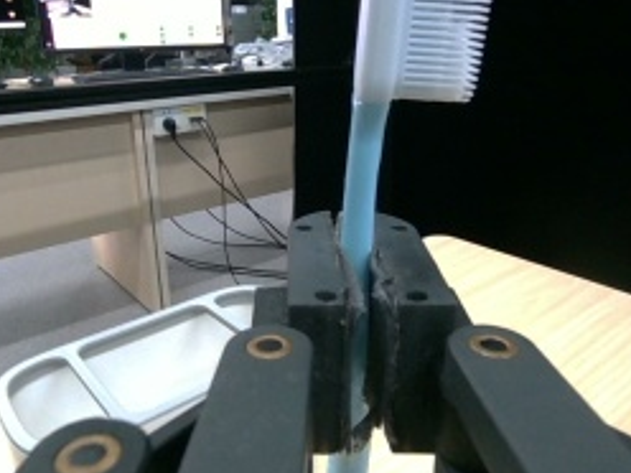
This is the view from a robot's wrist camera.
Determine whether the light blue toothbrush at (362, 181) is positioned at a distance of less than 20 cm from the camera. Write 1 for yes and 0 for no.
1
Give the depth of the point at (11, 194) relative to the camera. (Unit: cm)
Approx. 142.2 cm.
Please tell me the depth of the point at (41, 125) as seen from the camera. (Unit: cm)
Approx. 140.9 cm.
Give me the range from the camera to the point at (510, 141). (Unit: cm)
Approx. 125.8 cm.
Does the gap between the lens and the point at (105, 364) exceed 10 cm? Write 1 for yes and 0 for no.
1
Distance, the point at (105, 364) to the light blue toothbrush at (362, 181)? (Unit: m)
Approx. 0.230 m.
